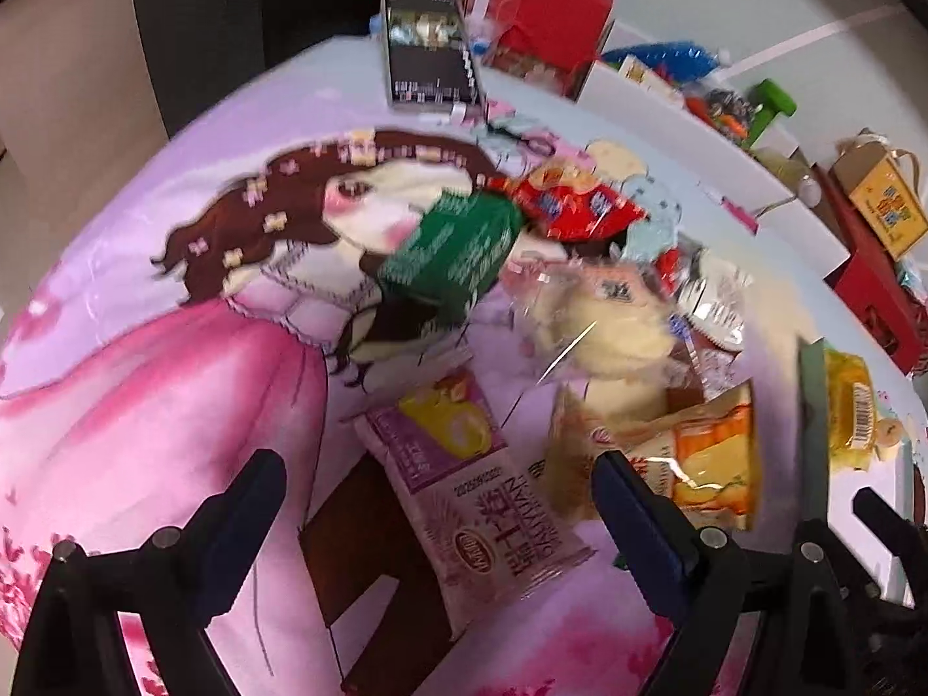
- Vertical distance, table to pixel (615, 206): 38mm
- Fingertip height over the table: 41mm
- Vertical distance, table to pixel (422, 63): 21mm
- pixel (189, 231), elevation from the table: 0mm
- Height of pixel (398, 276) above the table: 20mm
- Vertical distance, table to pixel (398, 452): 24mm
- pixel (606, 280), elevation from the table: 40mm
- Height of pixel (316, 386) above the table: 0mm
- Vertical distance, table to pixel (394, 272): 19mm
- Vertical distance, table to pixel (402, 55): 24mm
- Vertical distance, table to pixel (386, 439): 22mm
